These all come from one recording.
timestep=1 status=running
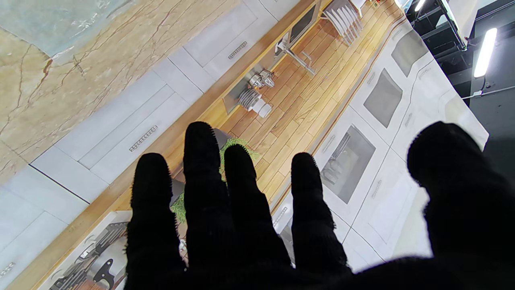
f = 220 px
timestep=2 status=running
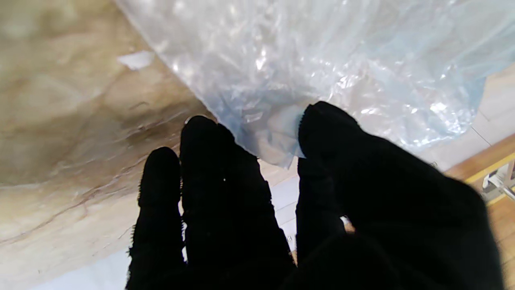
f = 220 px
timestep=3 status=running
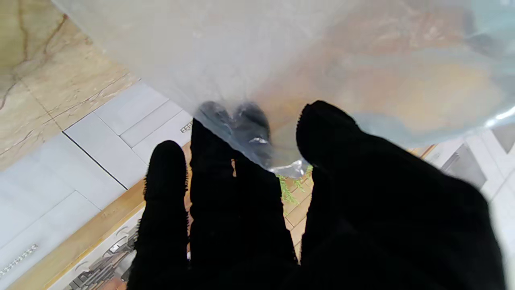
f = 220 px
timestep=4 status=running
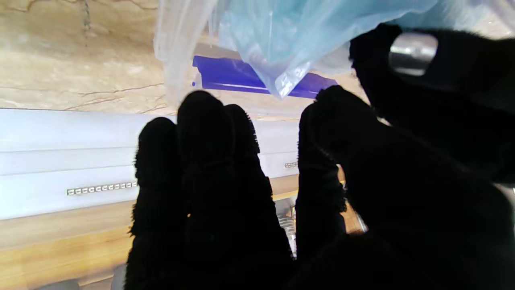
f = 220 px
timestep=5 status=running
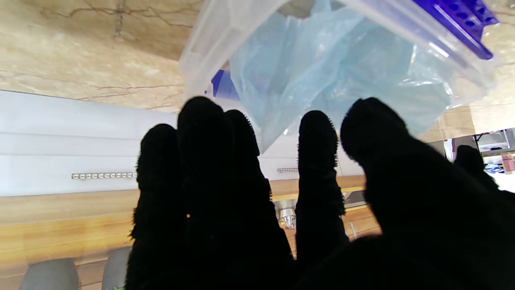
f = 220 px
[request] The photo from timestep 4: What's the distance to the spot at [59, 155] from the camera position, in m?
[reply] Around 0.275 m.
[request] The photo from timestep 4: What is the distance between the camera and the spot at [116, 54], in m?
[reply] The camera is 0.185 m from the spot at [116, 54].
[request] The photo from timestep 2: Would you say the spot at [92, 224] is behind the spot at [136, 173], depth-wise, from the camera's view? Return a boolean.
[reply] True
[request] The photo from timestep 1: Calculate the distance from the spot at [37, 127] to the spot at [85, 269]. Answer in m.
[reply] 0.299 m or so.
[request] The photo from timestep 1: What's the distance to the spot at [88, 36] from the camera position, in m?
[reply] Maybe 0.260 m.
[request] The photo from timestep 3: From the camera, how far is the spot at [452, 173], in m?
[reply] Somewhere near 0.507 m.
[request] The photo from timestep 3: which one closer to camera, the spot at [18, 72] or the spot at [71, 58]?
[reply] That would be the spot at [18, 72].
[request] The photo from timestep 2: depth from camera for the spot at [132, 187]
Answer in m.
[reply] Estimated at 0.149 m.
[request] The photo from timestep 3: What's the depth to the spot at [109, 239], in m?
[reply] Depth: 0.364 m.
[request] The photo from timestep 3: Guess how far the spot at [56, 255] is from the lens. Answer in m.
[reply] That's 0.339 m.
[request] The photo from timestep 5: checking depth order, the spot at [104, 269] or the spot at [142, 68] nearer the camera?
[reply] It looks like the spot at [142, 68] is nearer.
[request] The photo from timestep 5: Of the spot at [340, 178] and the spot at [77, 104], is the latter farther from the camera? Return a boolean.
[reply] False
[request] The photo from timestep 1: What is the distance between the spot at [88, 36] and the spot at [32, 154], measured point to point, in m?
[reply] My estimate is 0.275 m.
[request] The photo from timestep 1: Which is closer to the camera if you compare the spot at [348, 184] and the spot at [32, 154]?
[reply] The spot at [32, 154] is nearer.
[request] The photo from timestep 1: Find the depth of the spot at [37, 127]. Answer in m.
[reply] That's 0.327 m.
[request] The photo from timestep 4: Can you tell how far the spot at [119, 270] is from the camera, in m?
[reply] About 0.279 m.
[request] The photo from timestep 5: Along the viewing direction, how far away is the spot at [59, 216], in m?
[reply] 0.279 m, roughly.
